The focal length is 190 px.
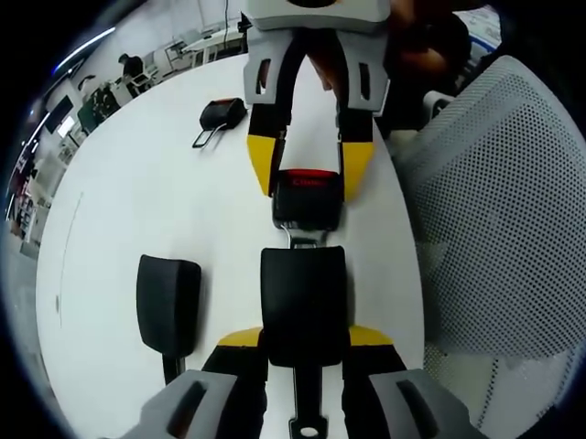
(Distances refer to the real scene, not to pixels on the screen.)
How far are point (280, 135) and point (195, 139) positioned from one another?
0.494 ft

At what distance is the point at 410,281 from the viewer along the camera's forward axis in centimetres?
13.5

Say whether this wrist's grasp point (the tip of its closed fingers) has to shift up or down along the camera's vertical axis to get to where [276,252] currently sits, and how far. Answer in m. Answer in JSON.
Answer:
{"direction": "up", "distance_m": 0.046}

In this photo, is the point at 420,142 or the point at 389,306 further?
the point at 420,142

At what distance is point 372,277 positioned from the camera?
0.451 ft

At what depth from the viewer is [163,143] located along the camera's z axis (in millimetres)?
201

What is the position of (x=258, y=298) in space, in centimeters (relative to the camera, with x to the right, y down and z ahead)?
(-3.1, 4.9, 13.4)

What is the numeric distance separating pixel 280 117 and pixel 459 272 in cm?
17.9

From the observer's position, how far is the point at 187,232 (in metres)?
0.153

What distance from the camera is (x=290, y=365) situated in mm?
92

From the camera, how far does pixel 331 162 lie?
17.6 centimetres

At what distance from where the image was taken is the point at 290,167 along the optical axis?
0.571 feet

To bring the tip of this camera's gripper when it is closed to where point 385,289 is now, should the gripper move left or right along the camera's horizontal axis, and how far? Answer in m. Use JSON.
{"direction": "right", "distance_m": 0.061}

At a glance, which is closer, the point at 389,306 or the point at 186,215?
the point at 389,306

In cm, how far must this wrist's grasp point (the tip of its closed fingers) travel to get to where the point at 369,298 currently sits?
5.1

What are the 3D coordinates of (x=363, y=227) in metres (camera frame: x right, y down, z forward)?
(0.050, -0.003, 0.152)

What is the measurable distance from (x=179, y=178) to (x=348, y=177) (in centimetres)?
17.3

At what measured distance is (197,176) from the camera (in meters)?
0.175

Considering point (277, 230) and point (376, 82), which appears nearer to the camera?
point (376, 82)

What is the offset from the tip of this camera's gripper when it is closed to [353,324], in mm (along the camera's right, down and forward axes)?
(35, 9, 10)

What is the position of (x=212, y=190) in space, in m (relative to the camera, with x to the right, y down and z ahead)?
(-0.083, -0.038, 0.167)

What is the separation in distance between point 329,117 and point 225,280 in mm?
208

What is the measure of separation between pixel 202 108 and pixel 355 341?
1.092 ft

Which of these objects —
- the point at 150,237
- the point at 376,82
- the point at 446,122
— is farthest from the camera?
the point at 150,237

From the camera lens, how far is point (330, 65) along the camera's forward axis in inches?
4.20

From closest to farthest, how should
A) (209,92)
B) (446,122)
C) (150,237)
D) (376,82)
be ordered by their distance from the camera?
(376,82) → (446,122) → (150,237) → (209,92)

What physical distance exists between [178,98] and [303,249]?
0.387 meters
